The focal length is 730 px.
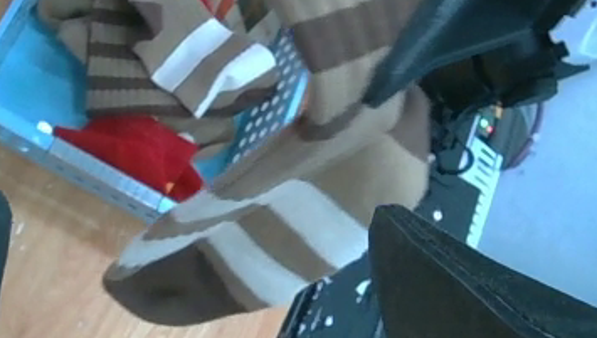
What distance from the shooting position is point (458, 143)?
720mm

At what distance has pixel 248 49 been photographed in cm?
54.5

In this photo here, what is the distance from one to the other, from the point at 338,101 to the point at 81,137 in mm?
375

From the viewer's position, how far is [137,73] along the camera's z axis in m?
0.52

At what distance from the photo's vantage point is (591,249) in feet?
2.57

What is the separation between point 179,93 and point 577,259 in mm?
456

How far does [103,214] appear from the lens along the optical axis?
52.7 centimetres

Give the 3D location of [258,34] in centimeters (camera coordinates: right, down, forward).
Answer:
(-3.6, -11.5, 61.6)

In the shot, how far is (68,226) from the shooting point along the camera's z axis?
0.51m

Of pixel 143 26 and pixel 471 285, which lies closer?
pixel 471 285

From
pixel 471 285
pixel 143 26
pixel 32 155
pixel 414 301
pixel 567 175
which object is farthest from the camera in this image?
pixel 567 175

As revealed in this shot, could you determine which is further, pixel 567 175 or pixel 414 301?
pixel 567 175

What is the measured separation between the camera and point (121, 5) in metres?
0.52

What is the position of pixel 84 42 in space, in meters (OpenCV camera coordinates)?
(-0.156, -0.092, 0.512)

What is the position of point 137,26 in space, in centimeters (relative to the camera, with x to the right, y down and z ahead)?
(-12.0, -10.6, 52.3)

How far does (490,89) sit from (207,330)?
336mm

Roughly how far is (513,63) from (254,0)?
221mm

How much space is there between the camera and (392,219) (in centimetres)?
13.8

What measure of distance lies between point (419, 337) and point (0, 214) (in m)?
0.08

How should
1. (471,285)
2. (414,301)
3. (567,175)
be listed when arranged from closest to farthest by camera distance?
(471,285) → (414,301) → (567,175)

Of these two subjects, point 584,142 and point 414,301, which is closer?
point 414,301

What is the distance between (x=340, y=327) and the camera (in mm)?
610

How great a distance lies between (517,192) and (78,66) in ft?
1.46
